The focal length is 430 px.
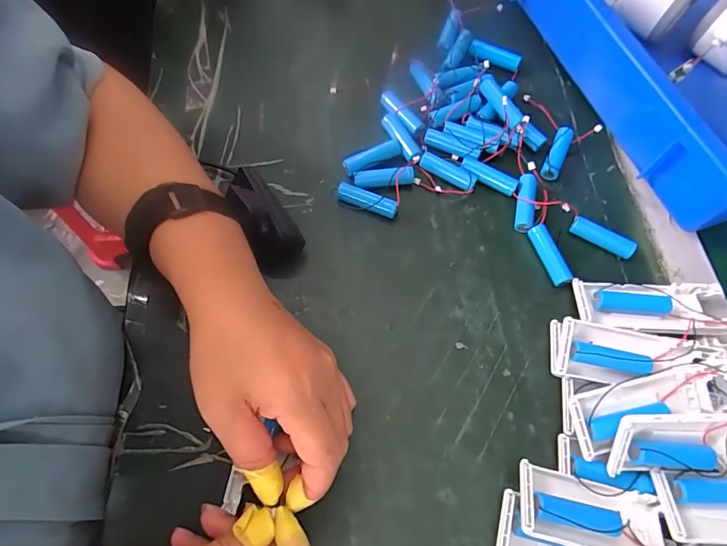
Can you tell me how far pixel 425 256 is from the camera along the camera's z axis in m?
0.337

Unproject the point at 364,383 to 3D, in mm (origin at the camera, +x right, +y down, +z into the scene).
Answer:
(1, 76, 297)

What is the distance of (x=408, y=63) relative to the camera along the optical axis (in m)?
0.400

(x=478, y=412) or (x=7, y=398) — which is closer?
(x=7, y=398)

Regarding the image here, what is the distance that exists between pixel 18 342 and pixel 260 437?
0.134 metres

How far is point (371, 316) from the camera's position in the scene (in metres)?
0.318

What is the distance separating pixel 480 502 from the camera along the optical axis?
0.269 meters

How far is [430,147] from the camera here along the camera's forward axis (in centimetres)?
37.3

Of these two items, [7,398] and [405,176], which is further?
[405,176]

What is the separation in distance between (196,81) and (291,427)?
33.1 centimetres

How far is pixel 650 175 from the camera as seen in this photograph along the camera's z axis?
34.4 centimetres

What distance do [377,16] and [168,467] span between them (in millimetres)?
471

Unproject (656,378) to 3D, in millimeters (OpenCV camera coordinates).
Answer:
(190, 68, 272)

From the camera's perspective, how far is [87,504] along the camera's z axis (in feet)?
0.825

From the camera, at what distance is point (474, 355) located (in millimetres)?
307

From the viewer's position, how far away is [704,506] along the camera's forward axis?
249mm

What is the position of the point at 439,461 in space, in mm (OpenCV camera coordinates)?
(50, 124, 278)

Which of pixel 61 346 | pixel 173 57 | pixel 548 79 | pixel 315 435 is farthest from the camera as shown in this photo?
pixel 173 57

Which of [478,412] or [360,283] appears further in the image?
[360,283]

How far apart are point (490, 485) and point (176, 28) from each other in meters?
0.508

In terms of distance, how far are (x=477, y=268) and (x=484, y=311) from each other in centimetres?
3.5

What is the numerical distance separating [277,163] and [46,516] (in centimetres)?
27.6

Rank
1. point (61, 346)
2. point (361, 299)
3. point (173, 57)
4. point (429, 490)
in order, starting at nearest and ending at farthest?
point (61, 346), point (429, 490), point (361, 299), point (173, 57)
